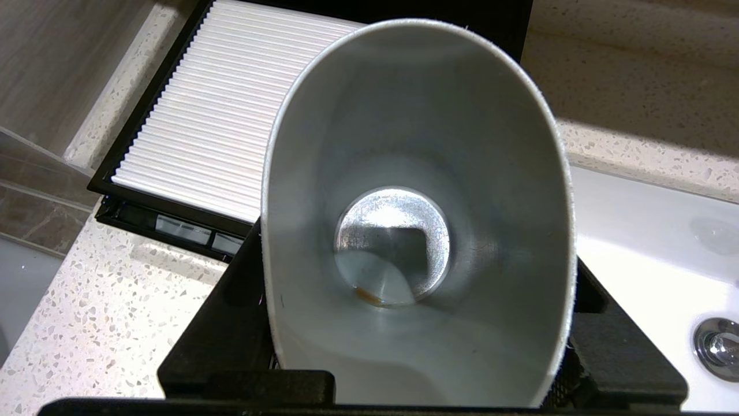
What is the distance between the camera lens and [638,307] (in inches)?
14.66

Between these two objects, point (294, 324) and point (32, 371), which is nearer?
point (294, 324)

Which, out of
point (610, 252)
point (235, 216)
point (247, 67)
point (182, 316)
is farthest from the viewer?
point (610, 252)

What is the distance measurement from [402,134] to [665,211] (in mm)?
282

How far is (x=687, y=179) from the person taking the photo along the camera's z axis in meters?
0.27

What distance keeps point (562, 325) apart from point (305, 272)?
68 mm

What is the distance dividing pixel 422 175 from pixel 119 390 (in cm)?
24.0

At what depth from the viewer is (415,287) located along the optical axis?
0.16 meters

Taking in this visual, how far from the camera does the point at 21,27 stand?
20.7 centimetres

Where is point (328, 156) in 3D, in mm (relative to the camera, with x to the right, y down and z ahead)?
(-13, -18, 123)

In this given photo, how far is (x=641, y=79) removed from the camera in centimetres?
28.8

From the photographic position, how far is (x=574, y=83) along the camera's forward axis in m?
0.29

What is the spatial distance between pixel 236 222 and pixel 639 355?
17.5 cm

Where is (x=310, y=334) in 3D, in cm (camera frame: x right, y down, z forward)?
(-1.5, 3.3, 10.0)

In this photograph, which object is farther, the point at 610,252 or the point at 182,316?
the point at 610,252

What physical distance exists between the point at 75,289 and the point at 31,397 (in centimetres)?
6.9

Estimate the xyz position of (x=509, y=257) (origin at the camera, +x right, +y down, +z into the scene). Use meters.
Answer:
(0.043, 0.014, 0.113)

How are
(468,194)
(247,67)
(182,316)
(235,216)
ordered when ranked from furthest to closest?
(182,316), (247,67), (235,216), (468,194)

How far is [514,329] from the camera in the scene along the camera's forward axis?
10.0 cm

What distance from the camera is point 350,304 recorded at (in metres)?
0.15

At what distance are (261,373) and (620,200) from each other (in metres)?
0.33

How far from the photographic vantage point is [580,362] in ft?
0.25

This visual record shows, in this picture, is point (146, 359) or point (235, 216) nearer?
point (235, 216)
